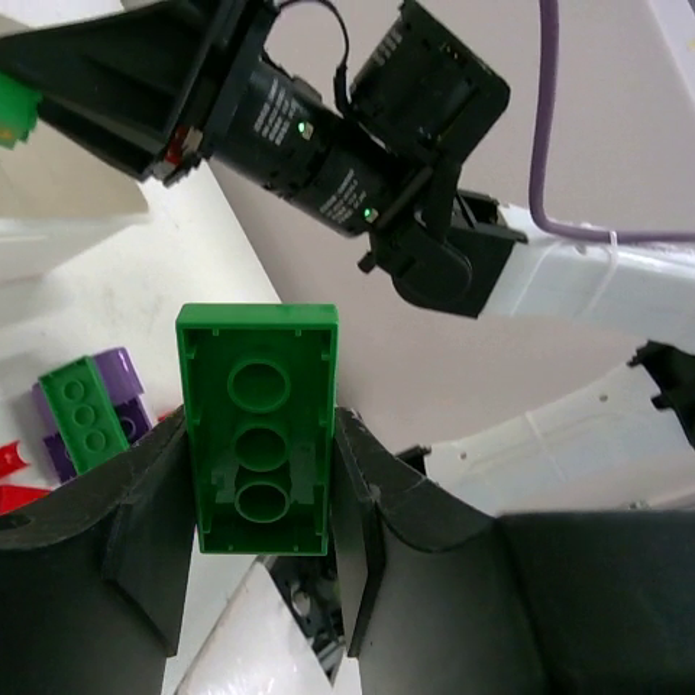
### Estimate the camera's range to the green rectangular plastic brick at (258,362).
117 millimetres.

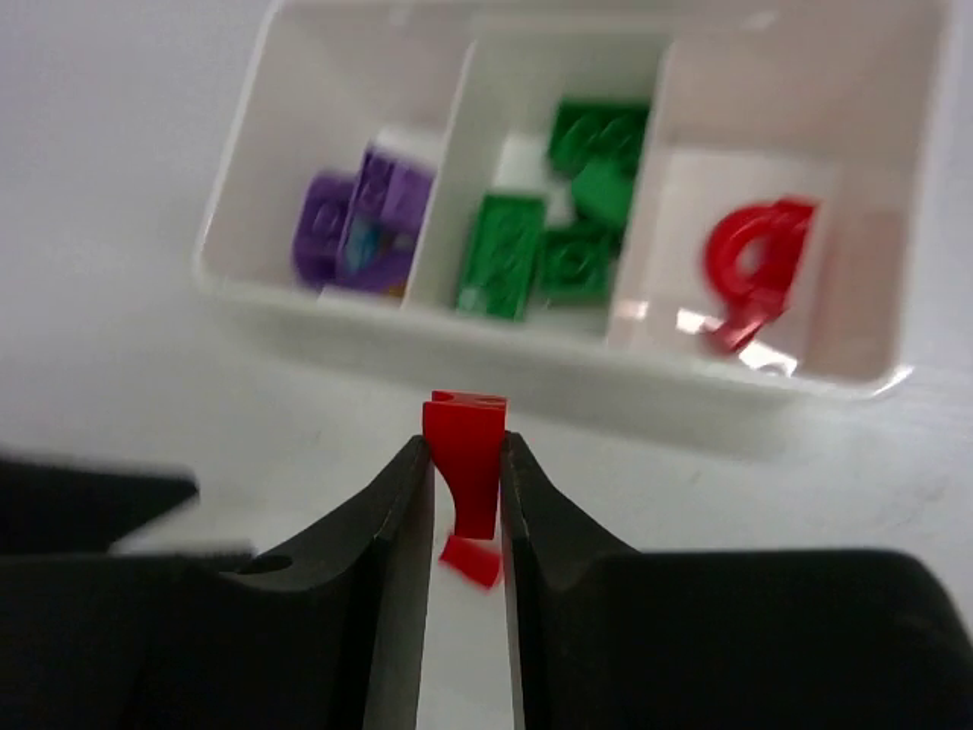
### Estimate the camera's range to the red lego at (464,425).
141 millimetres.

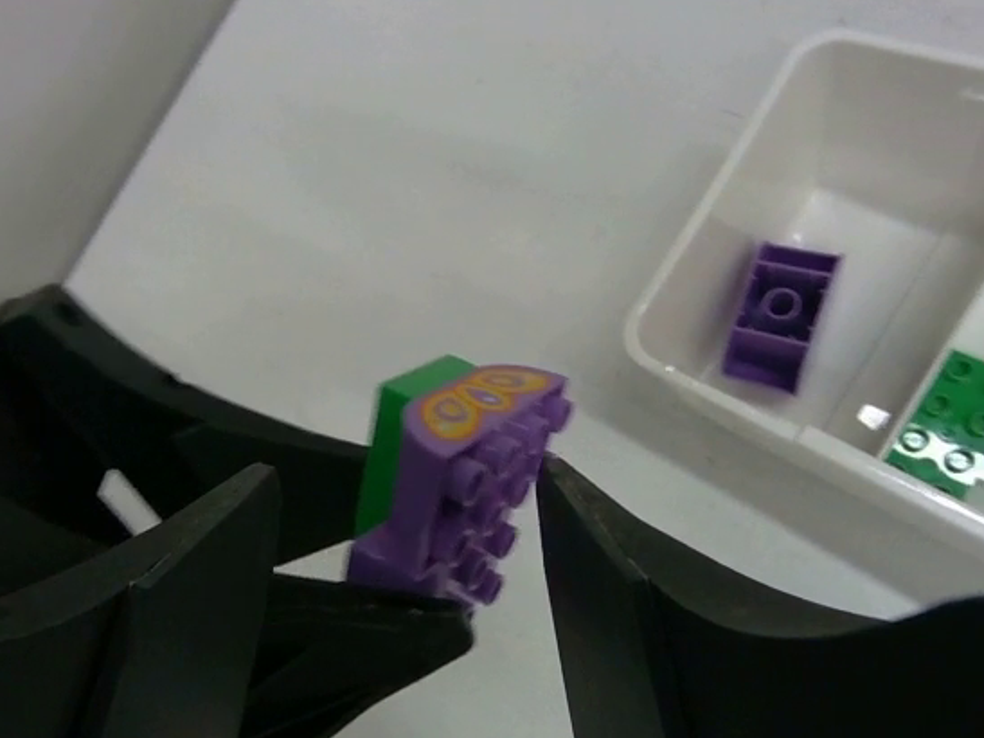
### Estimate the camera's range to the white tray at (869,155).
293 millimetres.

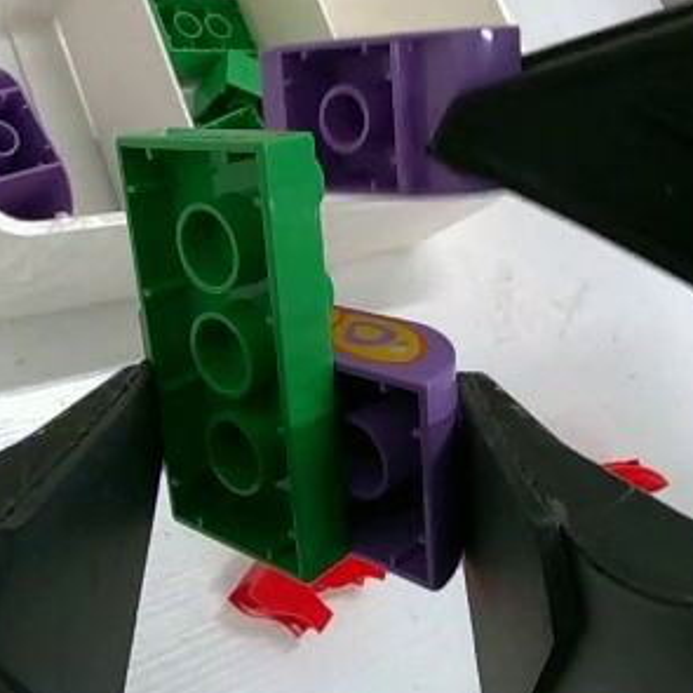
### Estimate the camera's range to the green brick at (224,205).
122 millimetres.

